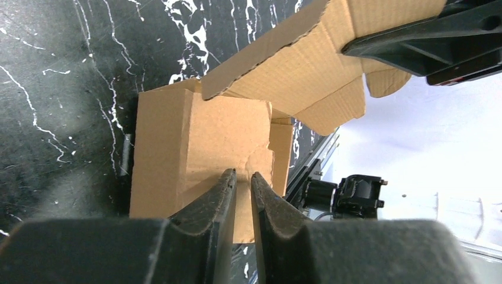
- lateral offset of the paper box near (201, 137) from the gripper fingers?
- left by 2.2 cm
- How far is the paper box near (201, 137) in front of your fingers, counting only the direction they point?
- about 1.0 cm
